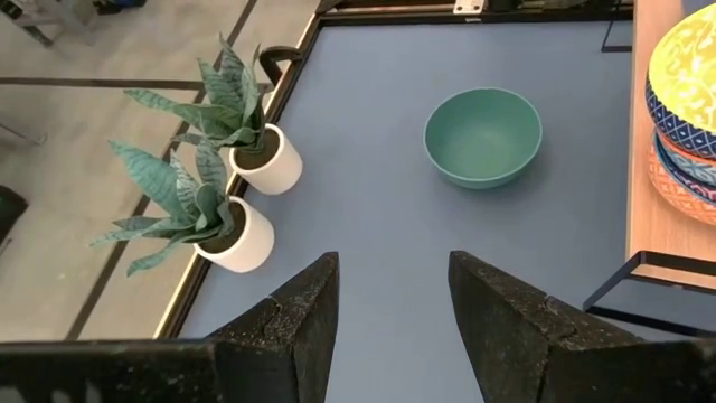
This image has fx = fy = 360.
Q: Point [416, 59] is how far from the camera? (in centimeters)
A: 66.6 cm
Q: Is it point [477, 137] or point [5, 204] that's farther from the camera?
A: point [5, 204]
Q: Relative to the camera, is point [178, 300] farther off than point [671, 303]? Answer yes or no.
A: yes
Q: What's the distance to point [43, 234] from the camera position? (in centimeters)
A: 213.0 cm
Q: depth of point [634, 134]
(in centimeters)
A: 34.2 cm
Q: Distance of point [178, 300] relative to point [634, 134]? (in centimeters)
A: 62.2 cm
